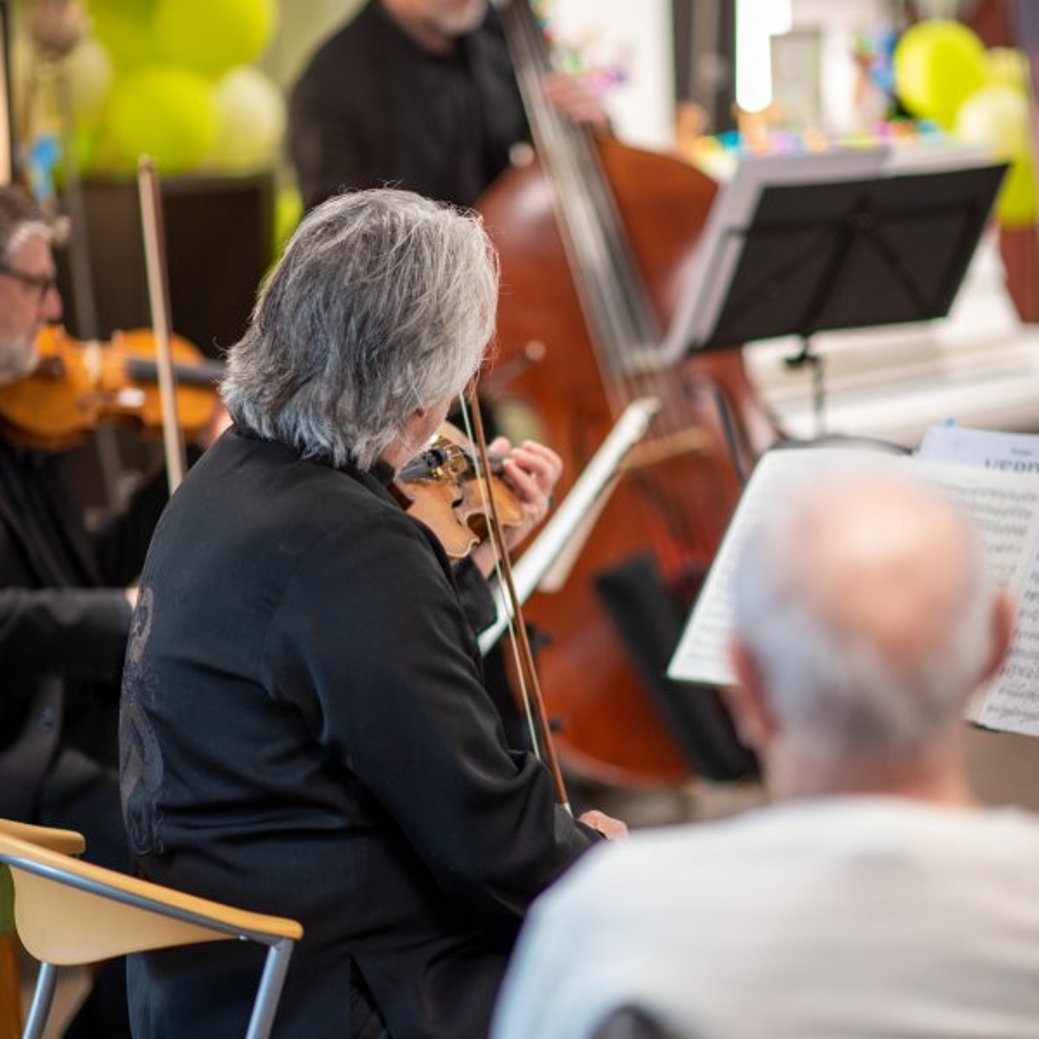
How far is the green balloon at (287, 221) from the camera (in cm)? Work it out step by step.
Opposite edges: (280, 186), (278, 258)
Actual size ≈ 20.2 cm
Size in the image = sqrt((280 - 278)^2 + (258 - 186)^2) = 72 px
Focal length ≈ 3450 px
Depth = focal length * actual size / size in the image = 3450 * 20.2 / 72 = 967.9 cm
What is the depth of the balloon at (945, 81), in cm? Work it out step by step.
Opposite edges: (946, 19), (946, 129)
Actual size ≈ 34.5 cm
Size in the image = 129 - 19 = 110 px
Depth = focal length * actual size / size in the image = 3450 * 34.5 / 110 = 1082.0 cm
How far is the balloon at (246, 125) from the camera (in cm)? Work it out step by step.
Opposite edges: (246, 66), (246, 172)
Actual size ≈ 27.8 cm
Size in the image = 172 - 66 = 106 px
Depth = focal length * actual size / size in the image = 3450 * 27.8 / 106 = 904.8 cm
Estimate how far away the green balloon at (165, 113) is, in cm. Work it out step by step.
Opposite edges: (103, 120), (214, 120)
Actual size ≈ 27.7 cm
Size in the image = 214 - 103 = 111 px
Depth = focal length * actual size / size in the image = 3450 * 27.7 / 111 = 860.9 cm
